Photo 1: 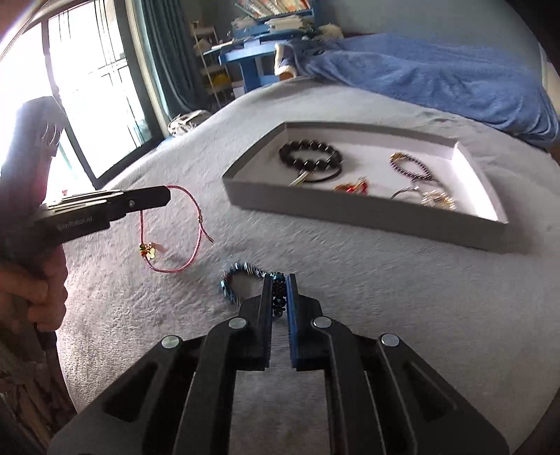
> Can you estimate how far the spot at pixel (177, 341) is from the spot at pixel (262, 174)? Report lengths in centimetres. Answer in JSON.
{"result_cm": 23.9}
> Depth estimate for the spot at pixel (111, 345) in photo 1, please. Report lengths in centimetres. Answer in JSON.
{"result_cm": 12.6}
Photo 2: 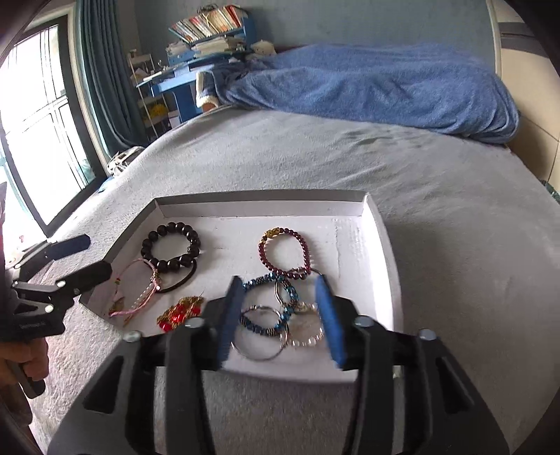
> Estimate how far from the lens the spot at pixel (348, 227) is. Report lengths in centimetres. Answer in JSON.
{"result_cm": 23.1}
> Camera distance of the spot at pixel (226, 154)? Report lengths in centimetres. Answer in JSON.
{"result_cm": 45.7}
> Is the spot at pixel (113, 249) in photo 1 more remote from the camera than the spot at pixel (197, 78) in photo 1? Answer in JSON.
{"result": false}
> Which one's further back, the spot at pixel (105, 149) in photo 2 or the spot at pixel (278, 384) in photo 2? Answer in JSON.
{"result": "spot at pixel (105, 149) in photo 2"}
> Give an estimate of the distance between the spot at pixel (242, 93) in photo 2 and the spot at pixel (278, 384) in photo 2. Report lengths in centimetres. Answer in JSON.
{"result_cm": 95.2}
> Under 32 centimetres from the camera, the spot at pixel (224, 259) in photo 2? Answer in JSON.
{"result": true}
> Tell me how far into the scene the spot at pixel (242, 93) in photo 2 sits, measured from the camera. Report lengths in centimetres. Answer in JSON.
{"result_cm": 76.9}
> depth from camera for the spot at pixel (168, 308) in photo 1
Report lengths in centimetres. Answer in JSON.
{"result_cm": 15.4}
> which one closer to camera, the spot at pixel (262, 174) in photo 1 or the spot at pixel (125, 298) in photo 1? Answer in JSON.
{"result": "spot at pixel (125, 298) in photo 1"}
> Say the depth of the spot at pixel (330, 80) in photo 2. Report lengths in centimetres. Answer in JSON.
{"result_cm": 64.9}
